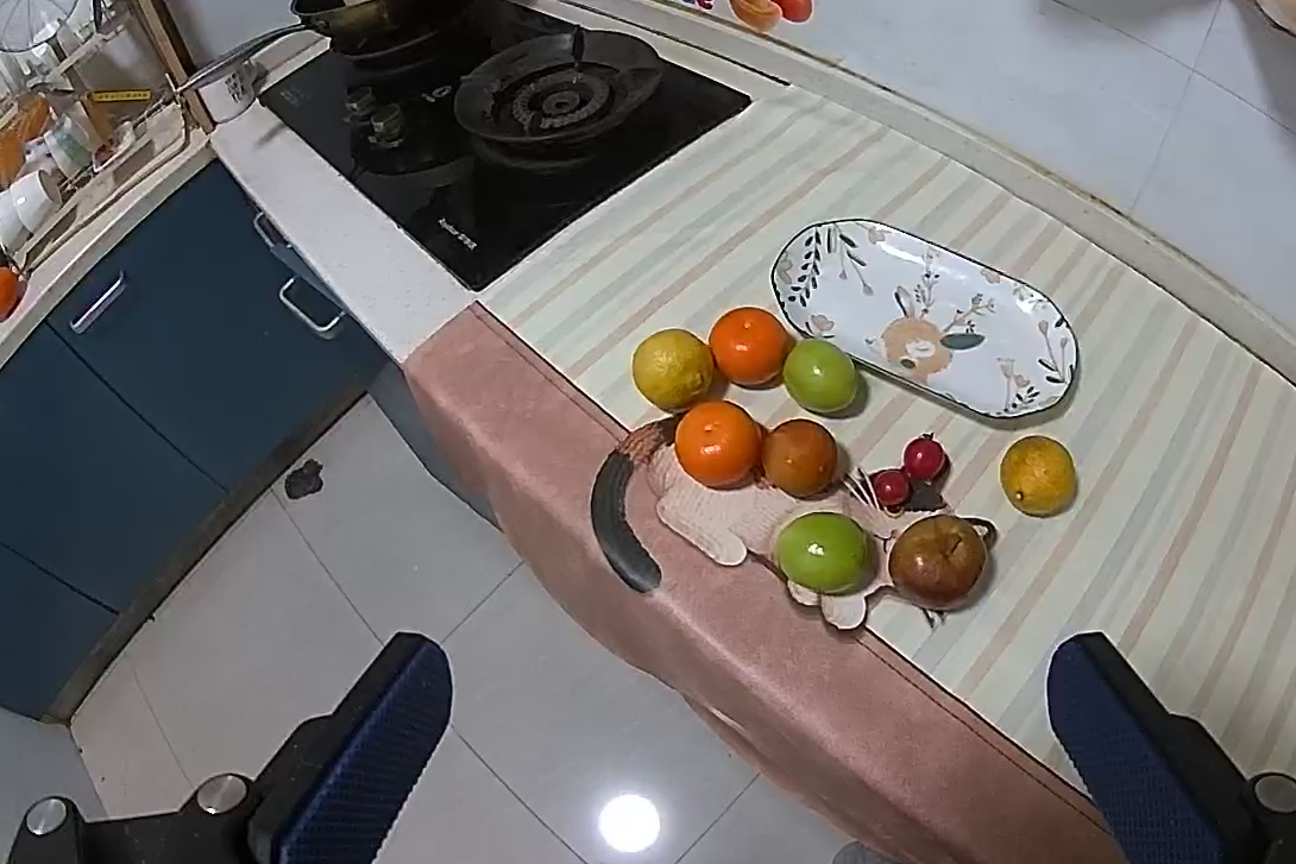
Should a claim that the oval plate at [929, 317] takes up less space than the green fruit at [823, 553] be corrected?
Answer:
Yes.
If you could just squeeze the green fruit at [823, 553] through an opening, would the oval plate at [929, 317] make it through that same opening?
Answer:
No.
